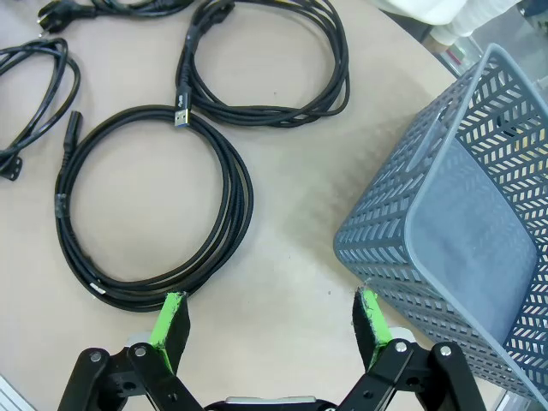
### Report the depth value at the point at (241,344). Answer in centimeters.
Looking through the camera, the point at (241,344) is about 24.1 cm away.

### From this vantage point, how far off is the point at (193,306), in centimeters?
In this image, the depth of the point at (193,306) is roughly 23.8 cm.

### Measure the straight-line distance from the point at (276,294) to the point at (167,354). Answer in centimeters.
The straight-line distance between the point at (276,294) and the point at (167,354) is 15.6 cm.

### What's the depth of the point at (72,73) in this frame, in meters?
The distance from the camera to the point at (72,73) is 0.240 m.

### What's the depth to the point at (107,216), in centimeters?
The point at (107,216) lies at roughly 23.3 cm from the camera.

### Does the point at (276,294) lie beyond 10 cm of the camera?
Yes

